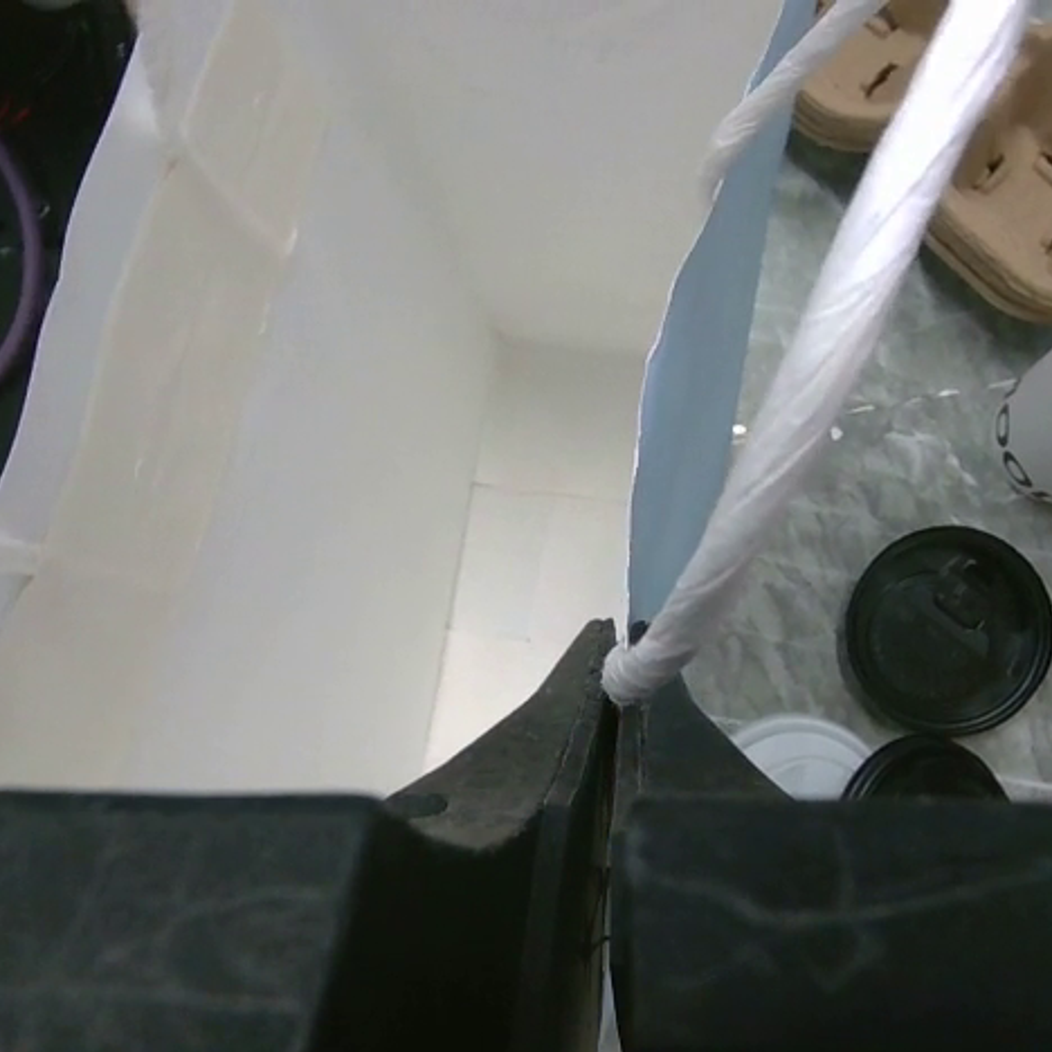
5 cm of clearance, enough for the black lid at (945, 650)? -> No.
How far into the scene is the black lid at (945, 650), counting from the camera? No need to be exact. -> 40 cm.
